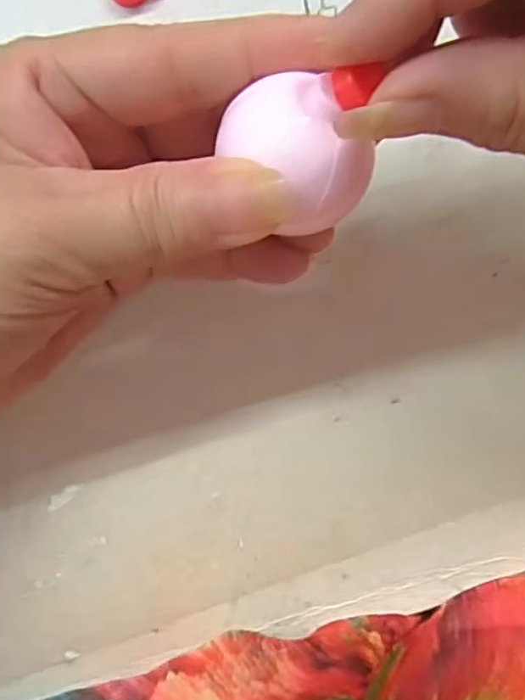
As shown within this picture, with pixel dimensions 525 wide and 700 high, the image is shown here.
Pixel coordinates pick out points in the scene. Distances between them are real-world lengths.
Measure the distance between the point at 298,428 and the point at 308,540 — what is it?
0.037 meters

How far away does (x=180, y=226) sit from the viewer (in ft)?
0.418

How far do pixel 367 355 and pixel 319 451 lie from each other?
34mm

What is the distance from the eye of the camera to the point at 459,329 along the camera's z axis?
206mm

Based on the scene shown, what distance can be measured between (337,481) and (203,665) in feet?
0.219

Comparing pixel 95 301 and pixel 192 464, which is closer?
pixel 95 301

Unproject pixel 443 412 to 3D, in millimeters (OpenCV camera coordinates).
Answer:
(58, 20, 207)

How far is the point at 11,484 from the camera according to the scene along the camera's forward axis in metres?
0.192

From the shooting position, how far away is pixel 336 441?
0.204 metres

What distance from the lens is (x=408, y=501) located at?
0.683 ft

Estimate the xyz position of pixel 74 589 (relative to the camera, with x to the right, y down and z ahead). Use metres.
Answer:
(-0.060, 0.076, 0.201)

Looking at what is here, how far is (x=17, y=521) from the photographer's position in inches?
7.64

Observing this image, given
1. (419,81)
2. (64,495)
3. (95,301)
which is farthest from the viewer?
(64,495)

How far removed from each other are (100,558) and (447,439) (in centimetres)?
11.7

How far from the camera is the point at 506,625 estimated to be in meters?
0.195

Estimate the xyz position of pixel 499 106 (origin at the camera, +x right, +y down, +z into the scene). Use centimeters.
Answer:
(4.3, -4.4, 11.2)

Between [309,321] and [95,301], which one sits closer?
[95,301]

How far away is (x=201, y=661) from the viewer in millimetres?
187

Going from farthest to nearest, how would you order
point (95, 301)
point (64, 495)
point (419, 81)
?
1. point (64, 495)
2. point (95, 301)
3. point (419, 81)

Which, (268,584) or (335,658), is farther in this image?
(268,584)

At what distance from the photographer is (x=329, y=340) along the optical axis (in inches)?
7.96

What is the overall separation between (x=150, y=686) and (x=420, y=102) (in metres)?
0.170

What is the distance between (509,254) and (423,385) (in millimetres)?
50
